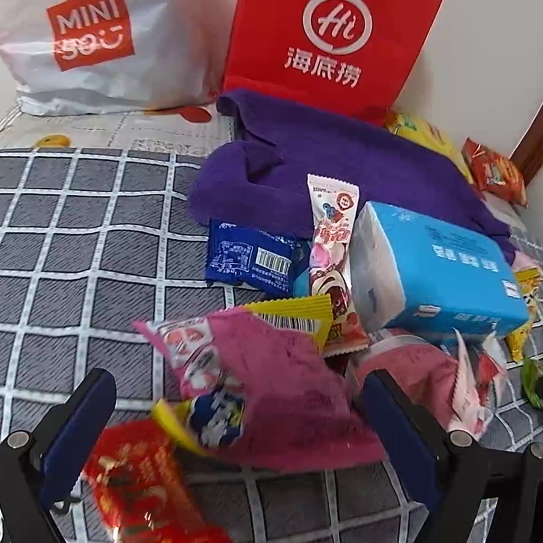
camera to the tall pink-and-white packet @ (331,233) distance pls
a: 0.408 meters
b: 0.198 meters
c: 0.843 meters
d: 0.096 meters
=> b
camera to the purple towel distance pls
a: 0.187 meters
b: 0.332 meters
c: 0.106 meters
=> b
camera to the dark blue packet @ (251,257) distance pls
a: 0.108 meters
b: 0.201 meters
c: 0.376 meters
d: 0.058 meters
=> b
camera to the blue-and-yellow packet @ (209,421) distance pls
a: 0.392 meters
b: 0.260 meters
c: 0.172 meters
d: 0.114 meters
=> d
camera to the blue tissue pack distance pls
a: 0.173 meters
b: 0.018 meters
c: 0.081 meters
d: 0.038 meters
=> a
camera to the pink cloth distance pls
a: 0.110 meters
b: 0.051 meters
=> a
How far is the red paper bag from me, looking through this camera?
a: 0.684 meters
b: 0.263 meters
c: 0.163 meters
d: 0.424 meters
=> b
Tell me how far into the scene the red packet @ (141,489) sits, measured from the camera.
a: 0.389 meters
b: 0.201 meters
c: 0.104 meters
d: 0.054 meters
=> c
